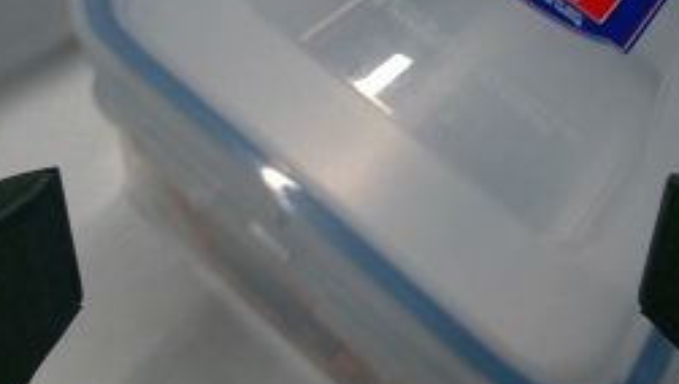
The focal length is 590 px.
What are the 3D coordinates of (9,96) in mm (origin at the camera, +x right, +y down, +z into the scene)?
(-96, -28, 167)

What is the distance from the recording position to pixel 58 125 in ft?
0.547

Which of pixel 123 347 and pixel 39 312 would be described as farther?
pixel 123 347

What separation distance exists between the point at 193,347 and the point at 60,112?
0.264ft

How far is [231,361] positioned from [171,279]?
0.087 feet

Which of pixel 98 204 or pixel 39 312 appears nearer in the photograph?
pixel 39 312

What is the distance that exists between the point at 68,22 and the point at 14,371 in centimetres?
14.4

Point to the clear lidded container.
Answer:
(450,139)

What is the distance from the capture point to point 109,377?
5.37 inches

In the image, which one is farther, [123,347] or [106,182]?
[106,182]

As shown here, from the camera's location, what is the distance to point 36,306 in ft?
0.258

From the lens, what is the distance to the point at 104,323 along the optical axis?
0.467ft

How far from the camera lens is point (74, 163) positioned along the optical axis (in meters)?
0.162

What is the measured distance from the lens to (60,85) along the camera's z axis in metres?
0.173

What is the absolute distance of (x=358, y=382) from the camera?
15.0 centimetres

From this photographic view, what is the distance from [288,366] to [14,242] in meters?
0.088

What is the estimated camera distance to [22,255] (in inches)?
2.99

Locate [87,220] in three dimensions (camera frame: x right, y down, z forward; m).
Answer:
(-0.068, 0.008, 0.155)
